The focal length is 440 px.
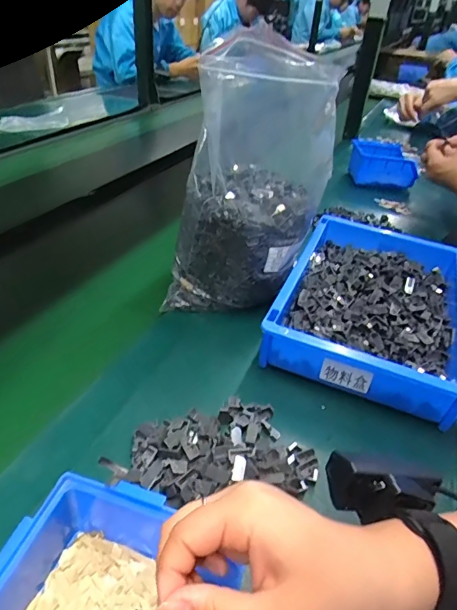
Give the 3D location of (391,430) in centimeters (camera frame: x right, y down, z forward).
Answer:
(16.7, 12.9, 44.6)

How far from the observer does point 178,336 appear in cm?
53.1

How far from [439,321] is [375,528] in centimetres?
33.2

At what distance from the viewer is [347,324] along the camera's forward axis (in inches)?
19.72

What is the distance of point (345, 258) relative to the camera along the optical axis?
63.2cm

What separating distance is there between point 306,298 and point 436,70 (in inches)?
96.46

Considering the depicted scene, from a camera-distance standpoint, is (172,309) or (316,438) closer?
(316,438)

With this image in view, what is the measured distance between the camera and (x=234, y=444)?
0.392m

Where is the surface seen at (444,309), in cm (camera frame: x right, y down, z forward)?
(27.5, 0.6, 55.5)

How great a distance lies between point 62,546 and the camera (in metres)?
0.316

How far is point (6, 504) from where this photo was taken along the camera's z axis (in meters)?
0.334

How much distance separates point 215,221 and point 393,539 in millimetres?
345

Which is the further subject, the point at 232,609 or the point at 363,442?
the point at 363,442

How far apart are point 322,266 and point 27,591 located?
1.579ft

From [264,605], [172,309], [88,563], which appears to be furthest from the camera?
[172,309]

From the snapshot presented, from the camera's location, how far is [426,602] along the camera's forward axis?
0.208 meters

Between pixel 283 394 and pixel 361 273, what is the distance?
0.212 meters

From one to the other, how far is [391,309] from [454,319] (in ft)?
0.257

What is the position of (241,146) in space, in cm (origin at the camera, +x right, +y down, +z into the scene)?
(1.8, -21.8, 60.0)

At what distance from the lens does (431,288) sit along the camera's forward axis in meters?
0.590

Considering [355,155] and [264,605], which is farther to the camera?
[355,155]

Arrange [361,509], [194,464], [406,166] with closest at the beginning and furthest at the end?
[361,509] → [194,464] → [406,166]

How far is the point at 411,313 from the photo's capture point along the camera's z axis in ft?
1.753
